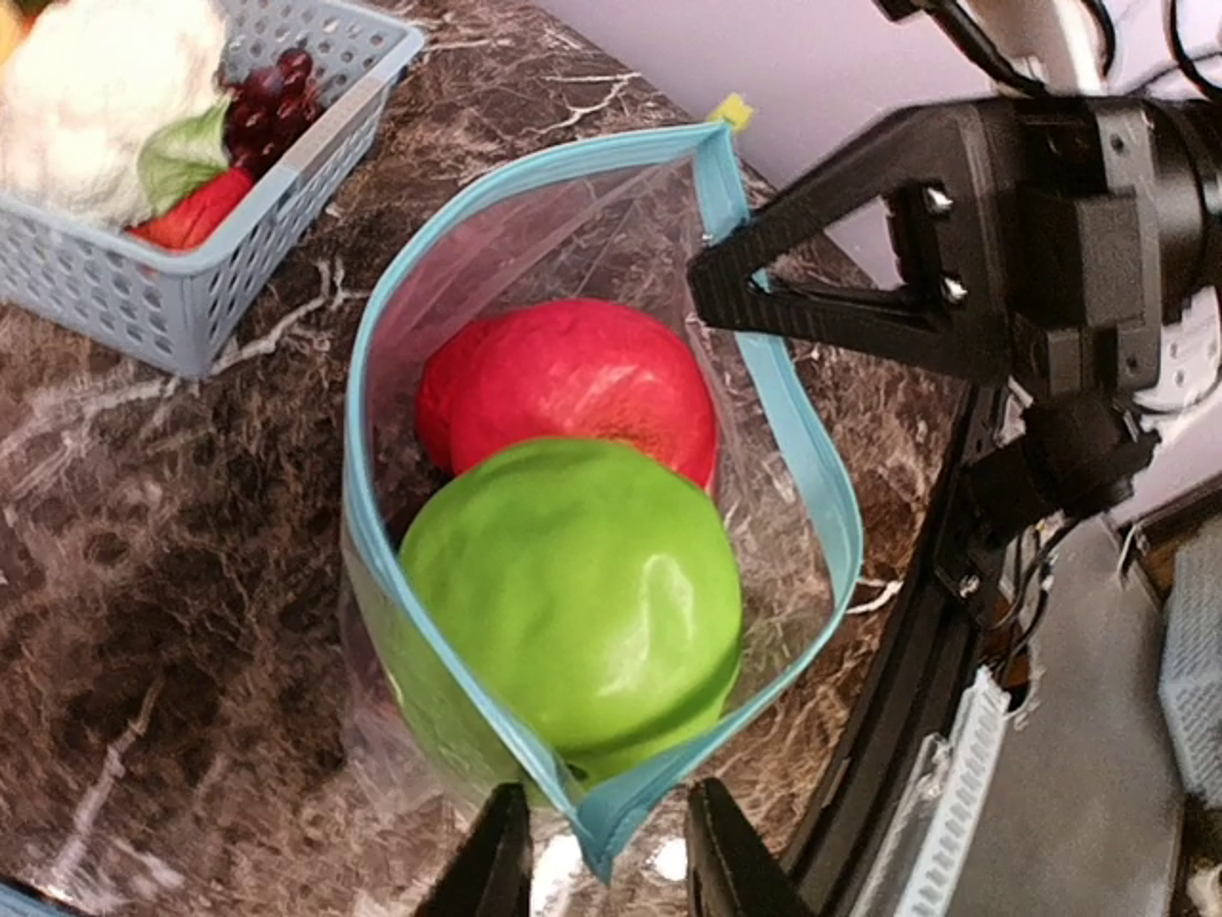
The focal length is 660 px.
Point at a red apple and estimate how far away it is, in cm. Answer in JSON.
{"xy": [566, 367], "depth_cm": 16.2}
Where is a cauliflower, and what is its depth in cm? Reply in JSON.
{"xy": [107, 71], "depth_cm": 13.9}
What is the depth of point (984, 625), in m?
0.377
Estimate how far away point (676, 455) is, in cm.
16.7
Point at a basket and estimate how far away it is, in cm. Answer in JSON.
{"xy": [167, 310], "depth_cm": 19.4}
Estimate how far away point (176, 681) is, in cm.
19.1
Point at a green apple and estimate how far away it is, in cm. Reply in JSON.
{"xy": [569, 564], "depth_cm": 10.9}
